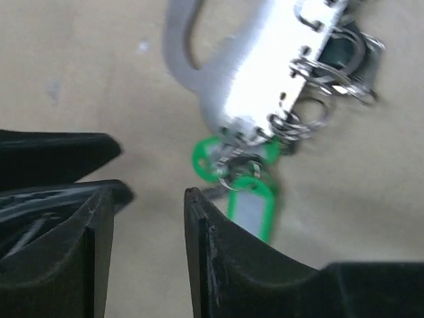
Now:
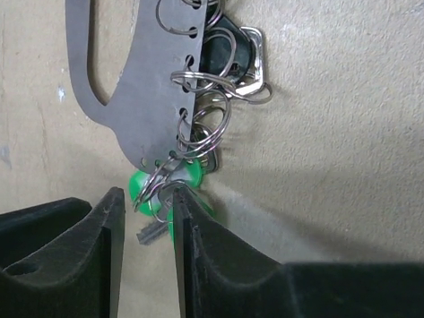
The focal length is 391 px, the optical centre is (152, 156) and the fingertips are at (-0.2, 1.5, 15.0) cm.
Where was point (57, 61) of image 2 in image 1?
[150, 15]
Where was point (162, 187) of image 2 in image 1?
[232, 158]
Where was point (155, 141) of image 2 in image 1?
[242, 115]
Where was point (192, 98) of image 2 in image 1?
[299, 85]
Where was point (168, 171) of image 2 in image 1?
[246, 145]
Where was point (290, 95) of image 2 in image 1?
[391, 105]
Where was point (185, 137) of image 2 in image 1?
[279, 118]
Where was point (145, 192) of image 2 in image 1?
[212, 159]
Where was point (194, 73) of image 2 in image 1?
[319, 64]
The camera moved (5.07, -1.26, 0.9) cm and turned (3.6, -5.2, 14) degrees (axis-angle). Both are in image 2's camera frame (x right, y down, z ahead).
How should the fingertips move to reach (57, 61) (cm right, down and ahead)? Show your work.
Match in image 1: (150, 15)
Lens distortion: small
Without the rotation = (150, 15) rotated by (-3.6, 5.2, -14) degrees = (154, 42)
Disparity in x = 154 - 57 = 97 px
Pixels from centre = 154 - 152 = 2 px
Depth = (focal length * move right - pixels from centre * move ahead) / disparity = (391 * 5.07 - 2 * 0.9) / 97 = (1982.37 - 1.8) / 97 = 1980.57 / 97 = 20.4 cm
Right of the camera = (x - centre x) * depth / focal length = (57 - 152) * 20.4 / 391 = -5.0 cm
Down from the camera = (y - centre y) * depth / focal length = (61 - 156) * 20.4 / 391 = -5.0 cm
From the fingertips = (right, down, depth) - fingertips = (-5.0, -5.0, 20.4) - (-0.2, 1.5, 15.0) = (-4.8, -6.5, 5.4) cm
Between the fingers? no
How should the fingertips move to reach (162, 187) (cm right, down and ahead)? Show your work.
Match in image 1: (232, 158)
Lens distortion: small
Without the rotation = (232, 158) rotated by (-3.6, 5.2, -14) degrees = (271, 158)
Disparity in x = 271 - 162 = 109 px
Pixels from centre = 271 - 152 = 119 px
Depth = (focal length * move right - pixels from centre * move ahead) / disparity = (391 * 5.07 - 119 * 0.9) / 109 = (1982.37 - 107.1) / 109 = 1875.27 / 109 = 17.2 cm
Right of the camera = (x - centre x) * depth / focal length = (162 - 152) * 17.2 / 391 = 0.4 cm
Down from the camera = (y - centre y) * depth / focal length = (187 - 156) * 17.2 / 391 = 1.4 cm
From the fingertips = (right, down, depth) - fingertips = (0.4, 1.4, 17.2) - (-0.2, 1.5, 15.0) = (0.6, -0.1, 2.2) cm
Between the fingers? maybe
